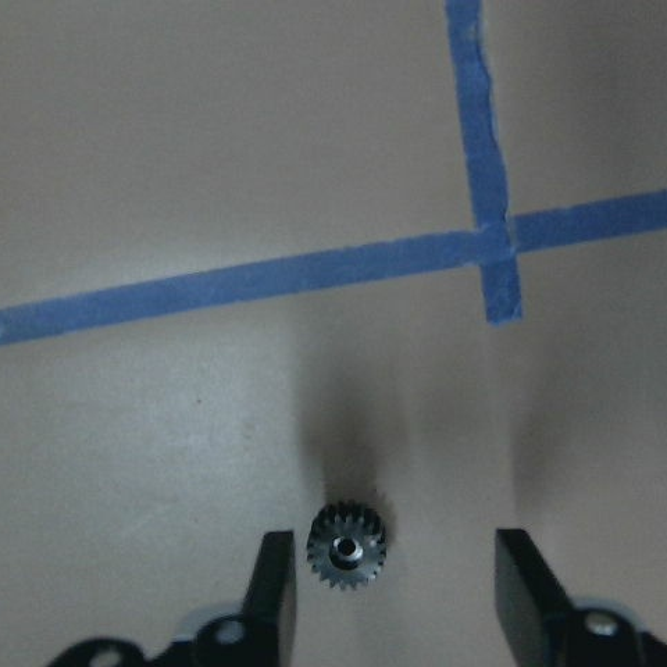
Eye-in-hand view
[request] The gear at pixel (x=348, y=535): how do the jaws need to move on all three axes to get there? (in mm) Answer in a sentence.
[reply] To land the fingertips on the gear at pixel (x=348, y=535), translate the gripper 11mm left, 1mm up and 16mm forward.
